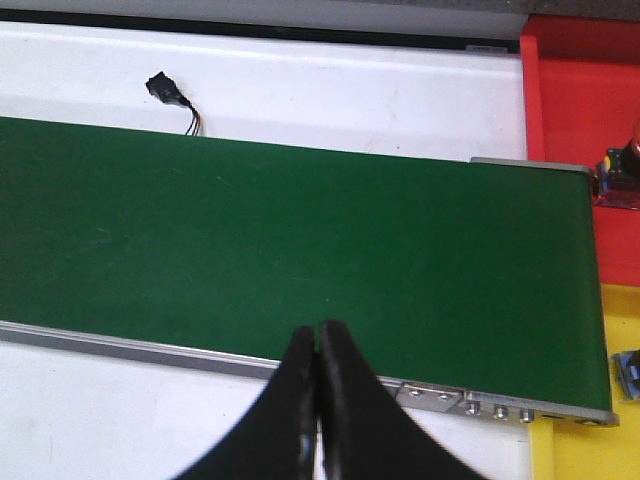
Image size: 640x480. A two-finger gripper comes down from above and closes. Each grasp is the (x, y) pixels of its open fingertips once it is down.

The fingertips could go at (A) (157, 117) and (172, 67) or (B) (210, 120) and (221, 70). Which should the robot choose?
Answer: A

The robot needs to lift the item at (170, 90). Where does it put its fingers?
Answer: [[141, 112], [193, 80]]

